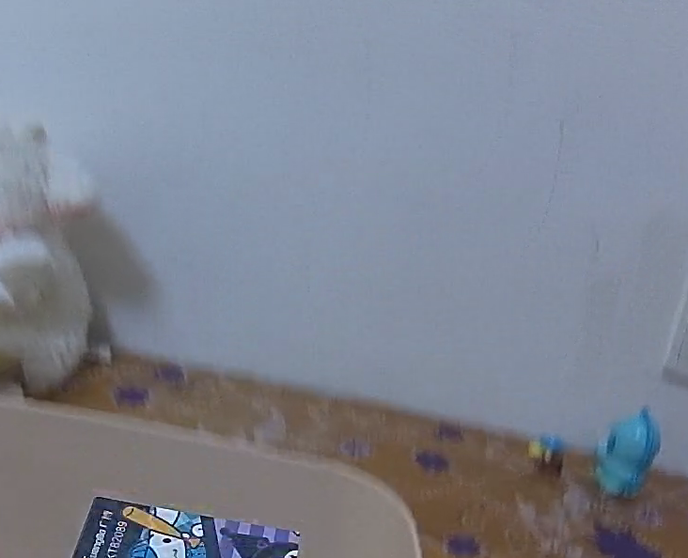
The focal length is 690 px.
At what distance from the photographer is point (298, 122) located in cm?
53.9

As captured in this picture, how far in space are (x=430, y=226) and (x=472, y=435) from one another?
0.173 metres

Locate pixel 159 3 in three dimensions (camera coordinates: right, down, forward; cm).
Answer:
(-13.4, -22.5, 51.8)

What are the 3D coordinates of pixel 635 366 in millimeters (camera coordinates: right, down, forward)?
(251, 62, 560)

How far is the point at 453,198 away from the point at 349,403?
0.192 meters

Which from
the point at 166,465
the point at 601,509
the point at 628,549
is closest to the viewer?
the point at 166,465

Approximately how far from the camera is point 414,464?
510 millimetres

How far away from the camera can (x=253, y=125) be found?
0.543 meters

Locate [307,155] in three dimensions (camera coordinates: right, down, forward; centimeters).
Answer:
(-2.6, -9.7, 54.6)

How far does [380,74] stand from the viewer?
0.522m

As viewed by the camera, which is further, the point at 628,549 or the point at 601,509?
the point at 601,509

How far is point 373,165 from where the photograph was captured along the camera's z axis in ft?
1.780

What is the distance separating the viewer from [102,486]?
0.938ft

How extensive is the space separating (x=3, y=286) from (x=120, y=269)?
15.9 centimetres

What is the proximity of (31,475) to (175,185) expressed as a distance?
322 mm

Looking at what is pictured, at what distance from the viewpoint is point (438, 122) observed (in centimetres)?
52.9

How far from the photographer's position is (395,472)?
0.497m

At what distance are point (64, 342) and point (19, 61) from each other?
0.250 metres

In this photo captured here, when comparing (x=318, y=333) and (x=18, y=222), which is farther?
(x=318, y=333)

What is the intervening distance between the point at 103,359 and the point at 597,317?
16.64 inches

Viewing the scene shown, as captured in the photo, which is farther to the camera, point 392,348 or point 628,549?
point 392,348

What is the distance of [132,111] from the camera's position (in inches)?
21.49

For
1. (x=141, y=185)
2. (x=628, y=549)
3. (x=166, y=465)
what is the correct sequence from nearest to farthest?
(x=166, y=465)
(x=628, y=549)
(x=141, y=185)
